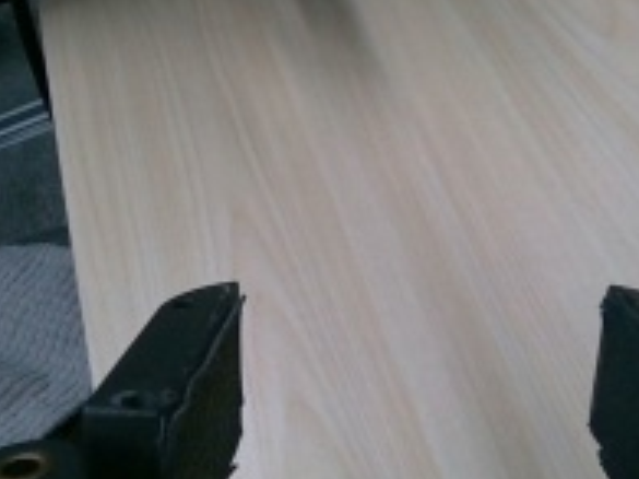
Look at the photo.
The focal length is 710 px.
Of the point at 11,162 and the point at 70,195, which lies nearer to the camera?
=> point at 70,195
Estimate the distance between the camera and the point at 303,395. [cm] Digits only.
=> 24.0
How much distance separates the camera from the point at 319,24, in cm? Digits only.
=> 33.2
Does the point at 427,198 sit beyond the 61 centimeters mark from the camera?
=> no
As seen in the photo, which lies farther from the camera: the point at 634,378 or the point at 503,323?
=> point at 503,323
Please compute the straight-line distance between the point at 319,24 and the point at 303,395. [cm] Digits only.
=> 17.7
